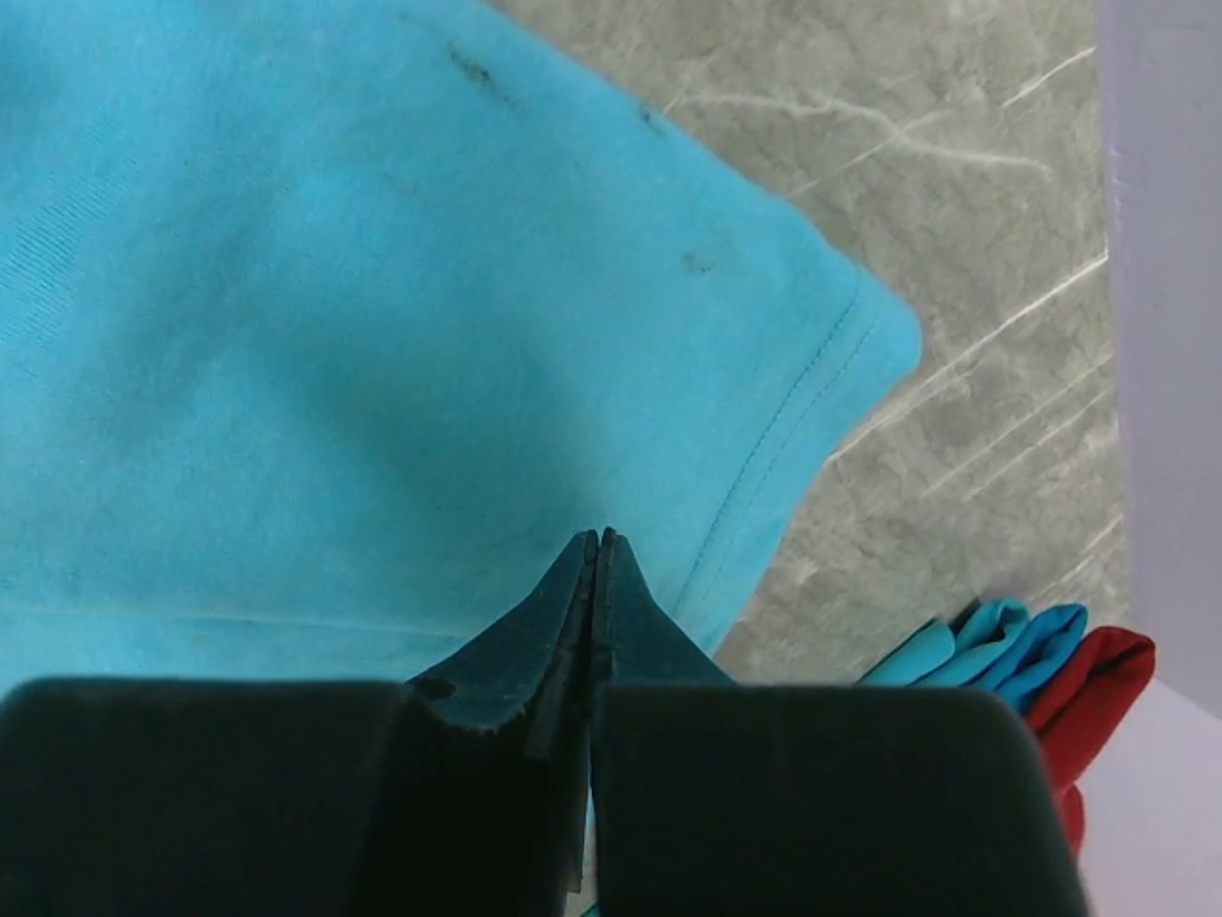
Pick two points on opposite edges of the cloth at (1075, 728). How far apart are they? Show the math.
Physical span ≈ 2.7 cm
Opposite edges: (1030, 709), (1107, 742)
Span in pixels = sqrt((1107 - 1030)^2 + (742 - 709)^2) = 84 px
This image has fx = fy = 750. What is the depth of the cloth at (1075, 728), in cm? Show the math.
Distance from the camera = focal length * physical span / span in pixels = 750 * 2.7 / 84 = 24.1 cm
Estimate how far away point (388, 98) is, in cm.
10.1
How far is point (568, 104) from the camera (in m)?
0.113
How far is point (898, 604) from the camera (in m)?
0.257
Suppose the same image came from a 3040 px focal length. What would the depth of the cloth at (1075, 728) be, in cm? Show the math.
Distance from the camera = focal length * physical span / span in pixels = 3040 * 2.7 / 84 = 97.7 cm
